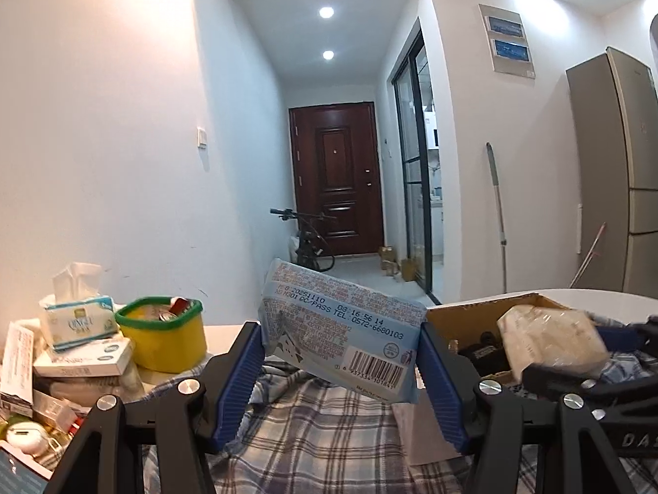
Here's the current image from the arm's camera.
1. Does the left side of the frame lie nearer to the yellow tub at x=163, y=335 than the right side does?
yes
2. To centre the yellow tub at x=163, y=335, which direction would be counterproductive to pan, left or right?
right
